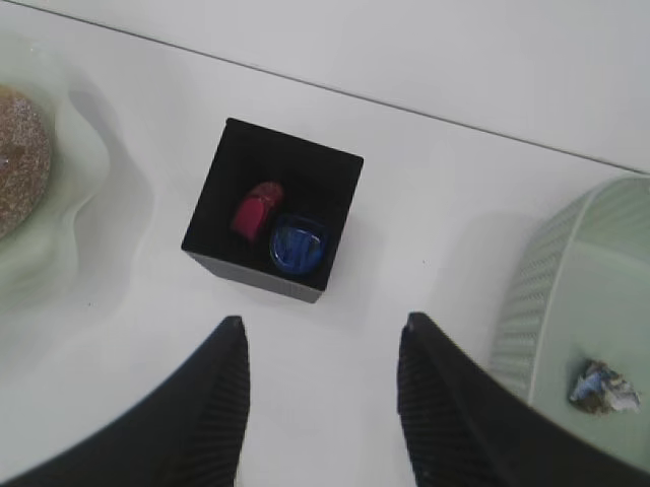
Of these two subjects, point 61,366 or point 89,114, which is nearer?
point 61,366

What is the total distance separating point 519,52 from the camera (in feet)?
1.253

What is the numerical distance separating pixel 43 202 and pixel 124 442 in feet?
1.002

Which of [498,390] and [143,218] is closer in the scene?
[498,390]

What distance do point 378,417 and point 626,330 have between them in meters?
0.176

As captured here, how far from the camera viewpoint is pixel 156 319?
32.4cm

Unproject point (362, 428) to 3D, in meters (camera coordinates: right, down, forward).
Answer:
(0.022, 0.131, 0.321)

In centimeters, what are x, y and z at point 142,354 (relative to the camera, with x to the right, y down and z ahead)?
(-11.7, 8.3, 32.0)

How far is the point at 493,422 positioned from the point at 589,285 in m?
0.309

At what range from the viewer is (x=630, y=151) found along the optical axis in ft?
1.214

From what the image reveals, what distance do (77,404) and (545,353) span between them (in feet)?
0.984

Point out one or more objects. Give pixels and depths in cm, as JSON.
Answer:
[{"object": "bread", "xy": [20, 152], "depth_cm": 29.8}, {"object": "basket", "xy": [548, 294], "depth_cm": 25.1}, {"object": "blue sharpener", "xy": [298, 246], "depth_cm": 31.5}, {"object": "pen holder", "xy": [218, 167], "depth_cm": 24.3}, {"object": "paper scrap", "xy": [603, 386], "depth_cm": 31.1}, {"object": "red sharpener", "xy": [255, 212], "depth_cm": 28.3}]

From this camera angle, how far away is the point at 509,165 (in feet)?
1.184

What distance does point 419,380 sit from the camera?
3.94 inches

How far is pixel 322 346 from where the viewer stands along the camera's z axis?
328 mm

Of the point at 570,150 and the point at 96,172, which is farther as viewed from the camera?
the point at 570,150

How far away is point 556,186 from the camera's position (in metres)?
0.360

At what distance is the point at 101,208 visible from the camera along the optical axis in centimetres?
33.6
